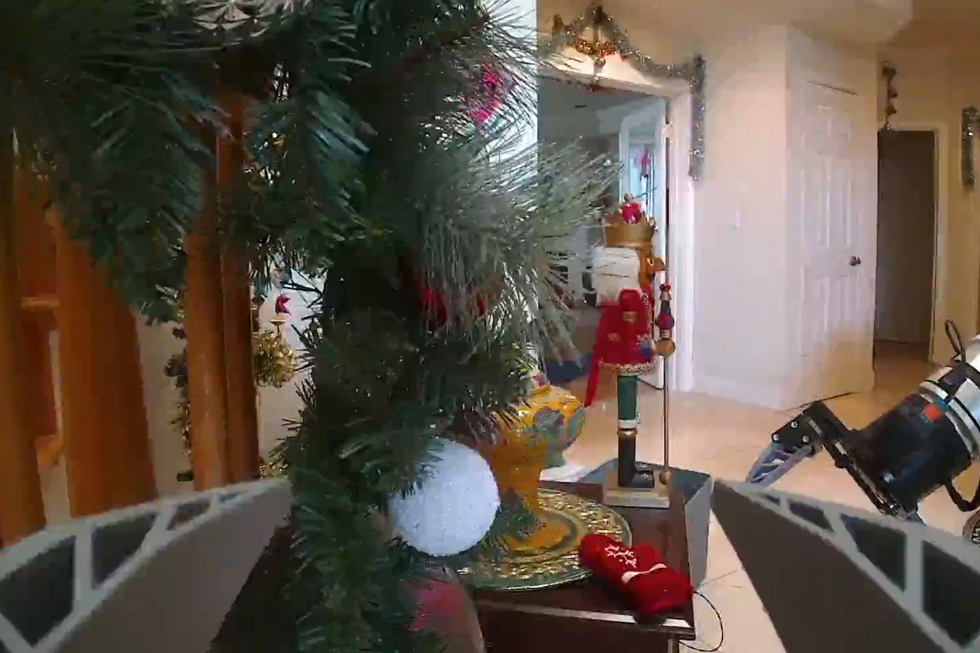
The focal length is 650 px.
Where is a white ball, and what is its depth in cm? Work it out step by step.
Pixel: (449, 510)
Opposite edges: (414, 547), (483, 459)
Apparent size = √((483 - 414)² + (547 - 459)²) = 112 px
Physical size ≈ 6.7 cm
Distance from the camera = focal length · physical size / apparent size = 650 · 6.7 / 112 = 38.9 cm
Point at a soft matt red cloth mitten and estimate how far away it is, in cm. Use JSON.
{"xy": [634, 571], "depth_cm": 57.2}
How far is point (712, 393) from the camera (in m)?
4.140
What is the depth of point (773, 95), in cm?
364.1
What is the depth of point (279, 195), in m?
0.274
